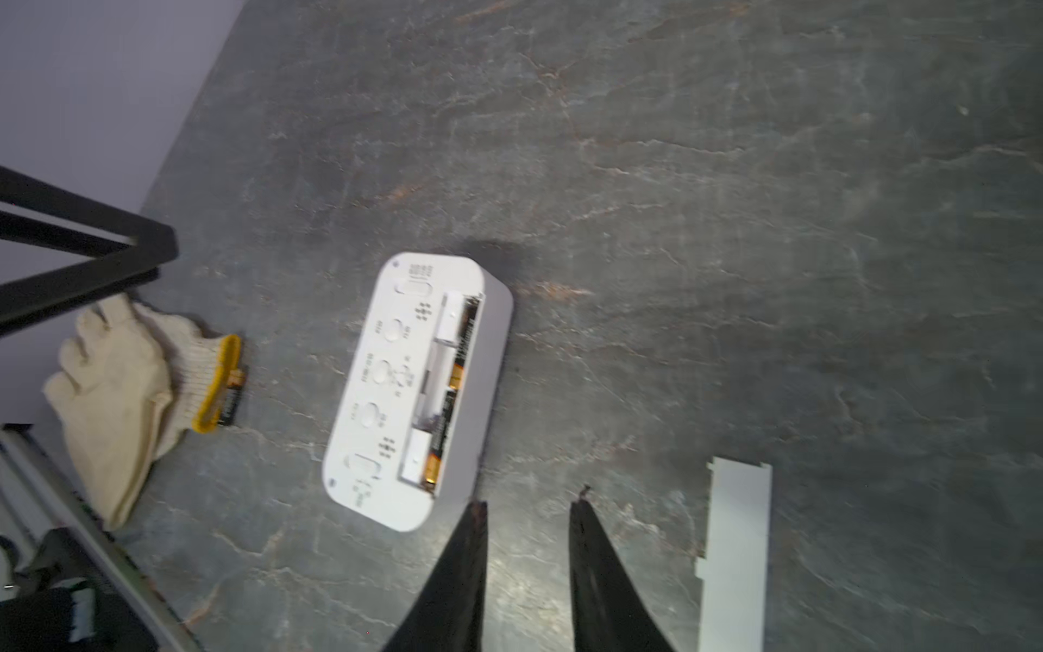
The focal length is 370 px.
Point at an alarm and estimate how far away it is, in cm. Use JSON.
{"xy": [417, 389], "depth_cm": 19.6}
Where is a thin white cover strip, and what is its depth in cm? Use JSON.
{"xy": [736, 553], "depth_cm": 16.8}
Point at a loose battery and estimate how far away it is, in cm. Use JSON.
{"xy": [232, 401], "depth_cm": 30.9}
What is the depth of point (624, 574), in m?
0.07
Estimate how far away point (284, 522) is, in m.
0.26
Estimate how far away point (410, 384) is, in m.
0.20
